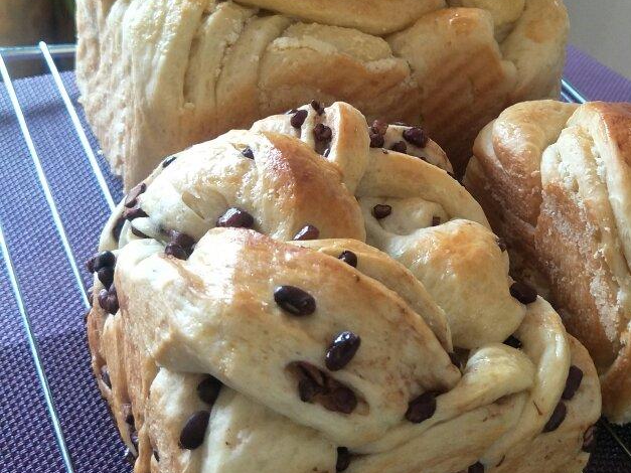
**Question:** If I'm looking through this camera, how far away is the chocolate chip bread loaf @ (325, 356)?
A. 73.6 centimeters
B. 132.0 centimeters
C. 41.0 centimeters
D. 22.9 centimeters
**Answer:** C.

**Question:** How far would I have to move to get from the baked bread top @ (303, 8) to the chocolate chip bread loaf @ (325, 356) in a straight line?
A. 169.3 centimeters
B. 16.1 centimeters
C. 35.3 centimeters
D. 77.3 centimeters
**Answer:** B.

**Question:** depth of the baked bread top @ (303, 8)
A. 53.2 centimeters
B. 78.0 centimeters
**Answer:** A.

